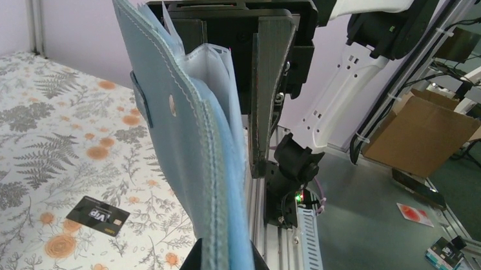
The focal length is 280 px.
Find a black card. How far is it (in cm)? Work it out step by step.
Pixel: (98, 215)
Edges: (74, 206), (122, 225)
Apparent size = sqrt((122 - 74)^2 + (225 - 206)^2) = 52 px
Physical size ≈ 8.5 cm
Depth = focal length * physical size / apparent size = 280 * 8.5 / 52 = 45.8 cm
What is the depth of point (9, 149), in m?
0.508
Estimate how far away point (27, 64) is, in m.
0.740
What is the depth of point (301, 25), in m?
0.167
